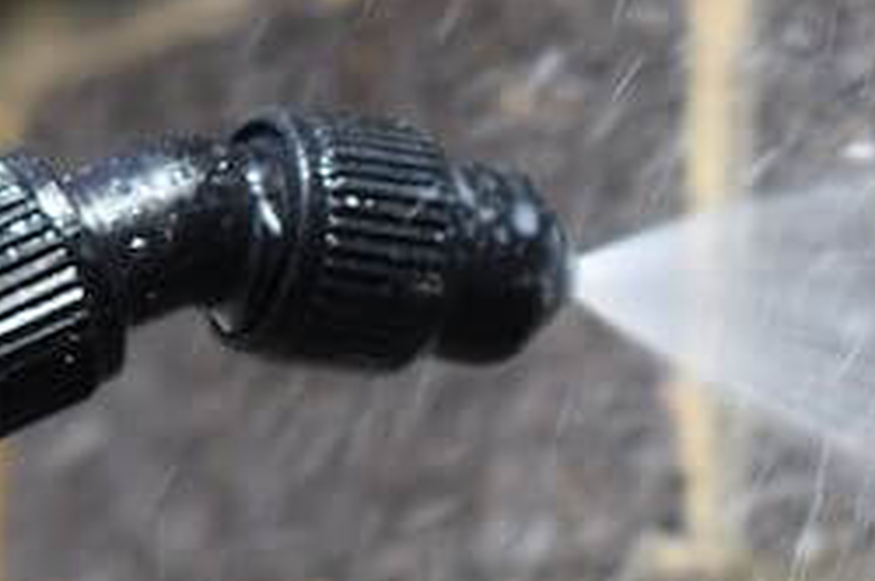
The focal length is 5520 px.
Edge to edge, how wide is the ribbed grip on nozzle at (348, 239)? [cm] Just the number. 2.1
distance from camera to the ribbed grip on nozzle at (348, 239)? [cm] Just the number. 45.2
